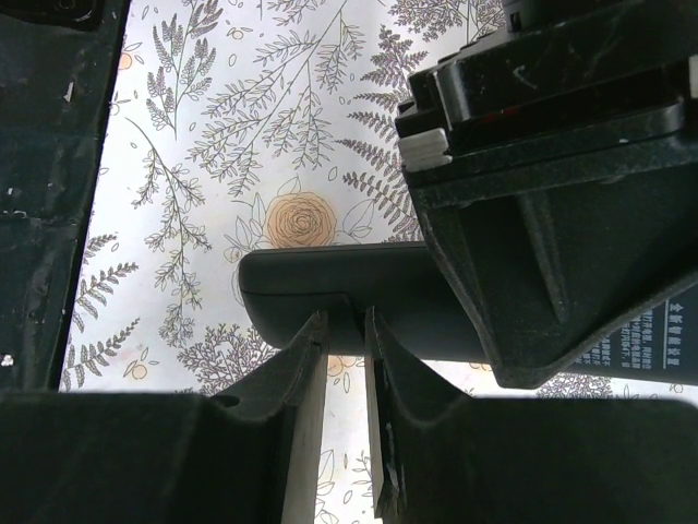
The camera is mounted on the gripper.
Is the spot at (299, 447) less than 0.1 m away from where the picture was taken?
yes
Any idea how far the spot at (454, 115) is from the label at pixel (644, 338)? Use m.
approximately 0.084 m
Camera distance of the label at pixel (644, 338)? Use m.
approximately 0.112 m
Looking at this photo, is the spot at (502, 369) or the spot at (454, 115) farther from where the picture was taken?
the spot at (502, 369)
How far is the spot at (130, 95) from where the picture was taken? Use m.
approximately 0.240 m
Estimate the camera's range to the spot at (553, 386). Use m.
approximately 0.253 m
